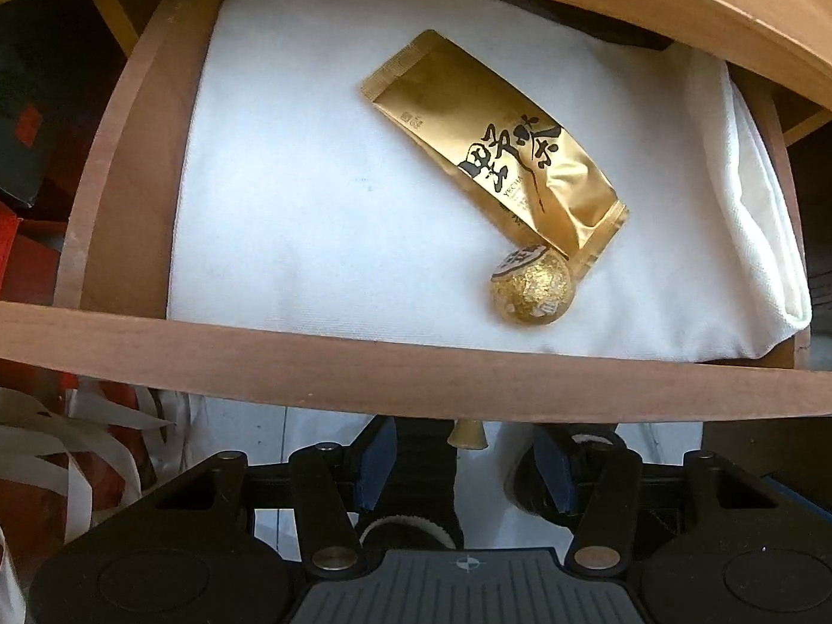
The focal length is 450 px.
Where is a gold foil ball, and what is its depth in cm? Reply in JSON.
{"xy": [531, 287], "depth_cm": 20.2}
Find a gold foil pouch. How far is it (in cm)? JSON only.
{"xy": [531, 179], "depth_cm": 20.9}
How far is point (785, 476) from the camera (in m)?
0.408
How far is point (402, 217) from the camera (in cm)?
21.6
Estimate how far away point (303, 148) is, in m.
0.197
